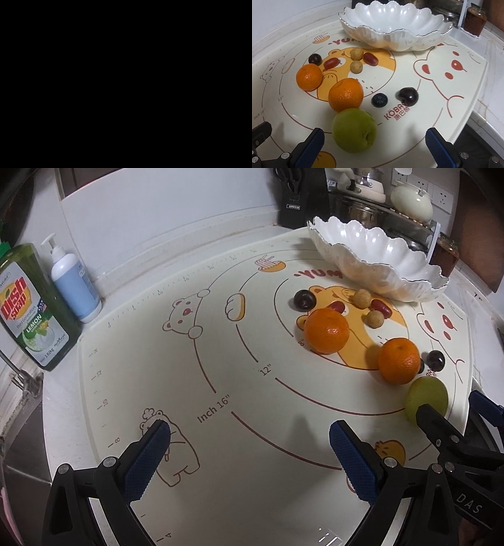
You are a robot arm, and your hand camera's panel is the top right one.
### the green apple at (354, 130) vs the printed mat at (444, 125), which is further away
printed mat

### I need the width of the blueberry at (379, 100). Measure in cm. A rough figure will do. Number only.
2

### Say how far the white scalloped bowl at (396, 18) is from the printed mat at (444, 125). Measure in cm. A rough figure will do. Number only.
36

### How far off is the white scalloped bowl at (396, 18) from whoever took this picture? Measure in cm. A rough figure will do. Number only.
36

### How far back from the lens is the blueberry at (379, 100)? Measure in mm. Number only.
170

